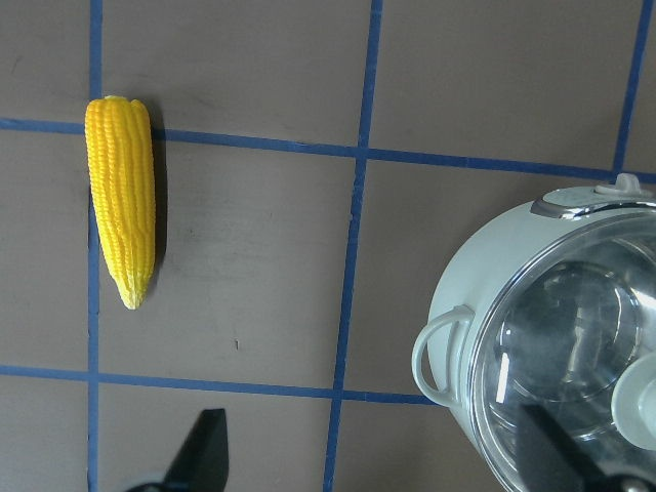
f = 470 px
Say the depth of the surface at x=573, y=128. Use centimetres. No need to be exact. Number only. 44
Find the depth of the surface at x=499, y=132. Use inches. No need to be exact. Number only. 17
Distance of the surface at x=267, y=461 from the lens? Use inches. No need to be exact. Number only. 19
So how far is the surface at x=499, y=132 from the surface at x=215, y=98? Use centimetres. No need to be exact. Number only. 26
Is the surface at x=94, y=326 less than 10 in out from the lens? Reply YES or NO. NO.
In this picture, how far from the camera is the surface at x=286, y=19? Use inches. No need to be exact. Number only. 16
